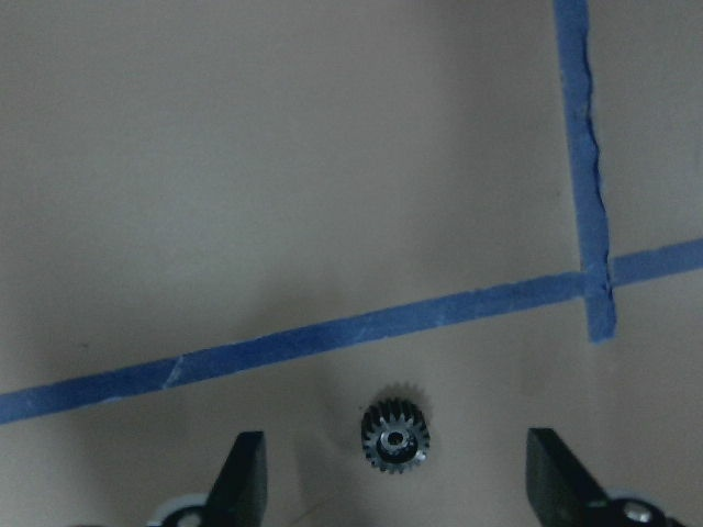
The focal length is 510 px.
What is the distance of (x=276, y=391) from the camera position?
168mm

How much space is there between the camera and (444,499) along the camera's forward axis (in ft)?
0.591

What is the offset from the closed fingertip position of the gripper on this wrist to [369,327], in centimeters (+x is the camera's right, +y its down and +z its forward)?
(-0.8, -3.7, 0.4)

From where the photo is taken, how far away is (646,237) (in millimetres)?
163

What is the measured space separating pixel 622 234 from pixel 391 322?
0.258 feet

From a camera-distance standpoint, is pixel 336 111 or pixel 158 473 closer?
pixel 336 111

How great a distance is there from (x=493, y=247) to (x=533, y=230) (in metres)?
0.013

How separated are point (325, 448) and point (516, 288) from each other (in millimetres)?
83

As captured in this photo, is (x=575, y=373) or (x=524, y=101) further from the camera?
(x=575, y=373)

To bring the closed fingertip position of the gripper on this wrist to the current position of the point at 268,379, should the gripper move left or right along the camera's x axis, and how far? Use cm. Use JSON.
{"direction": "left", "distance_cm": 4.0}

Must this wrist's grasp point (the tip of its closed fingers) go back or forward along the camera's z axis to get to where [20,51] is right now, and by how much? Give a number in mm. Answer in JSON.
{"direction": "back", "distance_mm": 19}

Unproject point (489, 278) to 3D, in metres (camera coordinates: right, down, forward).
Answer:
(0.043, 0.004, 0.163)

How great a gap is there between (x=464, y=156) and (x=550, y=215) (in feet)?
0.111

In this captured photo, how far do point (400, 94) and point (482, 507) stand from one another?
0.144 meters

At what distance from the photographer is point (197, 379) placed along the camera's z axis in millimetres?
165

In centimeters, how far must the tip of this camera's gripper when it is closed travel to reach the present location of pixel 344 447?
2.1

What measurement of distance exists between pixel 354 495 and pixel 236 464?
0.065 m

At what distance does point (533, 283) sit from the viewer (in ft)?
0.538

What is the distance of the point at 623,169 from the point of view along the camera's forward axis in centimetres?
15.8

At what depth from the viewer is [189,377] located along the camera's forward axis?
0.542ft

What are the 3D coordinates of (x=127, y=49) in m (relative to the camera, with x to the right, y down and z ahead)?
(-0.064, -0.061, 0.143)

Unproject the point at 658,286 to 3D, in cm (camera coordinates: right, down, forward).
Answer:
(10.0, 0.7, 16.7)

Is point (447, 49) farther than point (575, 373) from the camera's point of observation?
No

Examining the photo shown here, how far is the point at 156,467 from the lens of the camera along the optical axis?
0.172m

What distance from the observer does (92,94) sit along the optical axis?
0.476 ft
